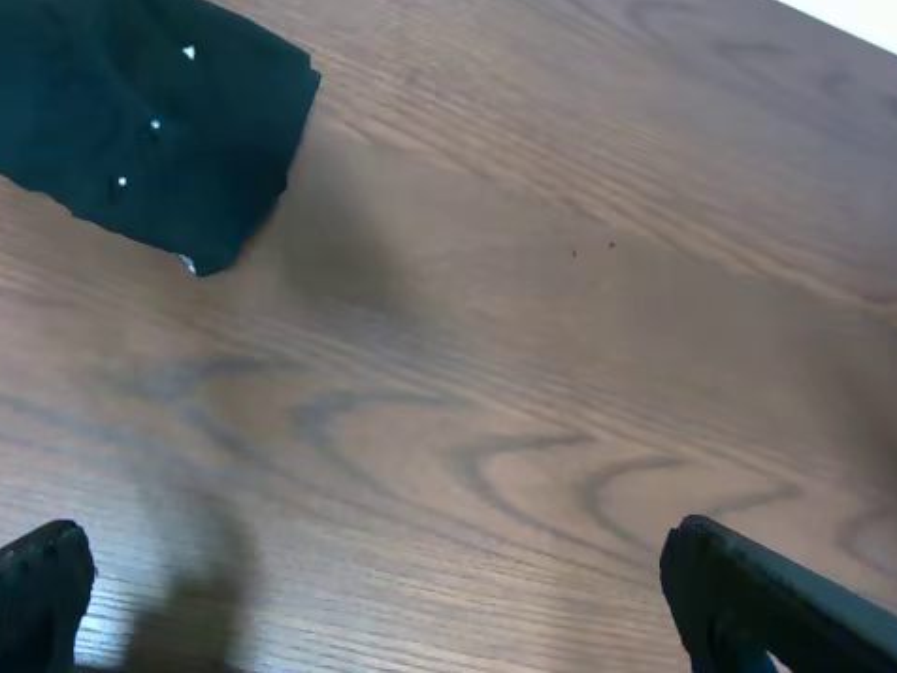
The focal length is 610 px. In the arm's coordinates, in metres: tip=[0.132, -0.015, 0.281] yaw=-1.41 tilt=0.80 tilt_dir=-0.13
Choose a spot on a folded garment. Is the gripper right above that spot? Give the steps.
Folded garment: at (130, 123)
Where the gripper would land: (232, 530)
Error right in the picture ≈ -0.080 m
Error up in the picture ≈ 0.220 m
Picture right, in the arm's axes = (cos(yaw), sin(yaw)) = (cos(-1.41), sin(-1.41)) = (0.160, -0.987)
Picture up, in the arm's axes = (-sin(yaw), cos(yaw)) = (0.987, 0.160)
Move = error right × picture right + error up × picture up = -0.080 × (0.160, -0.987) + 0.220 × (0.987, 0.160) = (0.204, 0.114) m
New position = tip + move = (0.132, -0.015) + (0.204, 0.114) = (0.336, 0.099) m
Length of the move = √(0.204² + 0.114²) = 0.234 m
Lined up (within 0.02 m)? 0.234 ≥ 0.02, so no
